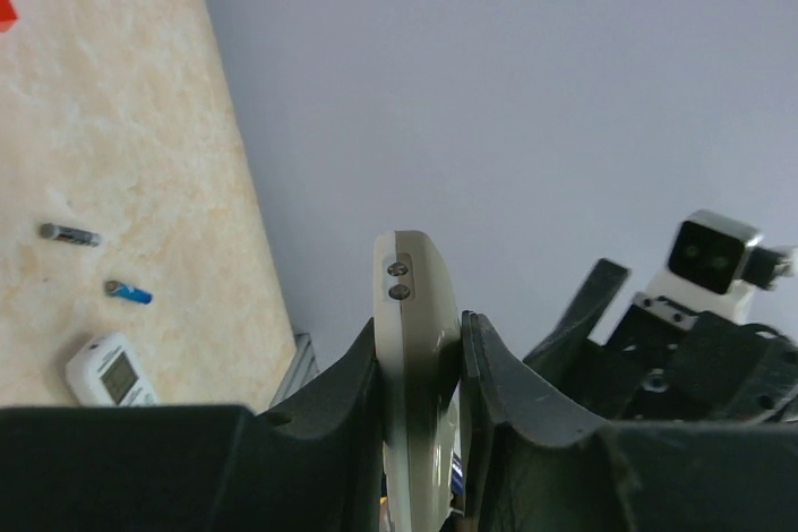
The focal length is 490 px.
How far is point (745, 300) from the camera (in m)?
0.29
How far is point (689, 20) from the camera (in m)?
0.71
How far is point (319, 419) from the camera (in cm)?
7.4
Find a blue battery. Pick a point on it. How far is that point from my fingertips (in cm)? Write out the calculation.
Where the fingertips would meet: at (430, 324), depth ≈ 14.9 cm
Blue battery: at (117, 289), depth ≈ 35.8 cm
Ahead = object depth - fingertip depth = 35.8 - 14.9 = 20.9 cm
Right of the fingertips ≈ -23.1 cm
Down from the fingertips ≈ 0.2 cm
Straight-line distance = sqrt(ahead^2 + right^2 + down^2) = sqrt(20.9^2 + (-23.1)^2 + 0.2^2) = 31.2 cm
